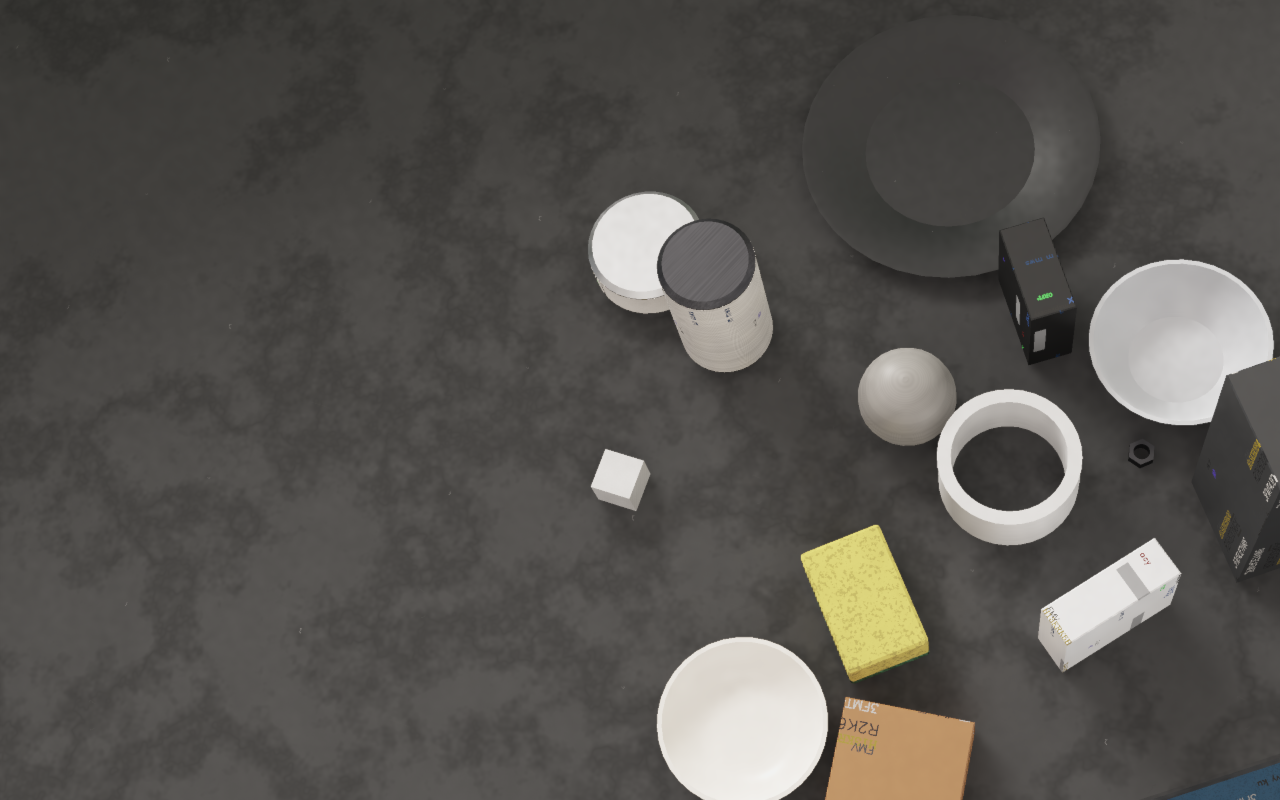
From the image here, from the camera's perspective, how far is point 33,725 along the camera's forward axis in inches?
53.40

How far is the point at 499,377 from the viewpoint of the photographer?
1.39 m

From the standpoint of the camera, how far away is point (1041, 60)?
1.39 m

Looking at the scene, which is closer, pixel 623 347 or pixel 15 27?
pixel 623 347

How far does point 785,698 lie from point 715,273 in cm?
28.5

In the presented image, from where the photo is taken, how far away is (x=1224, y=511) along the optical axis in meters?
1.22

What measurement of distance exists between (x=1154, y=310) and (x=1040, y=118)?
170mm

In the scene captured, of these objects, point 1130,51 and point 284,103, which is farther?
point 284,103

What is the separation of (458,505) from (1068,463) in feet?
1.40

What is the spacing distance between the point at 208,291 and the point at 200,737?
1.121 ft

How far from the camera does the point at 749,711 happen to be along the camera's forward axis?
127.1cm

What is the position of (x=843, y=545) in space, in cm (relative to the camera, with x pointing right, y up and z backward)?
(13.5, -9.6, -126.7)

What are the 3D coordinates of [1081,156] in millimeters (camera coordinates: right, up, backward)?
(314, 173, -1361)

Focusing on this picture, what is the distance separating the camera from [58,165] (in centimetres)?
152.0

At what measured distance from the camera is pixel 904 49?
4.646ft

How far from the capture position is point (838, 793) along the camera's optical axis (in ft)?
4.00

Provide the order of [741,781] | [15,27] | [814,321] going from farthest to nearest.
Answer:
[15,27] → [814,321] → [741,781]
